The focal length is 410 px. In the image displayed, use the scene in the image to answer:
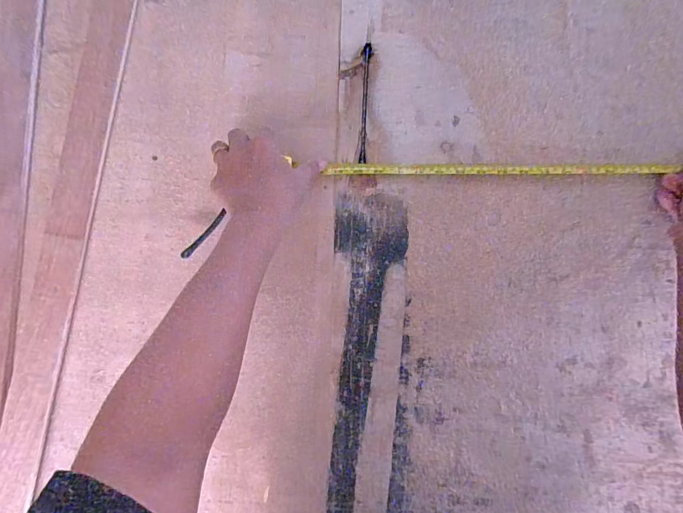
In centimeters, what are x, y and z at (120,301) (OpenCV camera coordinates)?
(-28.6, 5.8, 53.3)

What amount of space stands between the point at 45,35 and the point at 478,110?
57.7 centimetres

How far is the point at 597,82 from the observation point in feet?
1.65

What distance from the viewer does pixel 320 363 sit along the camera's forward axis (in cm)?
51.6

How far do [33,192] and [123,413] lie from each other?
1.355 feet

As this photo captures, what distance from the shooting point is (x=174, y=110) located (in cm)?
54.0

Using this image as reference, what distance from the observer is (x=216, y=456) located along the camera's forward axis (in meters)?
0.51

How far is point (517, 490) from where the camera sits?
0.49 meters

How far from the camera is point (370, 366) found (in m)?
0.51

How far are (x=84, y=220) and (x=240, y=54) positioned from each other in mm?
296

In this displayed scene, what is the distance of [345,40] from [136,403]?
0.48 meters

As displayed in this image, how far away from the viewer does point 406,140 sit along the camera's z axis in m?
0.52

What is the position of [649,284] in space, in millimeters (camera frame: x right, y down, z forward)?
(366, 33, 488)

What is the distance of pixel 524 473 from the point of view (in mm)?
489

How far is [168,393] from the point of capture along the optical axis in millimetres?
288

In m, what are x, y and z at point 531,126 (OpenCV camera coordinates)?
(0.235, -0.161, 0.508)

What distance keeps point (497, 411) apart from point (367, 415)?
157 millimetres

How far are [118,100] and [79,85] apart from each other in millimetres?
56
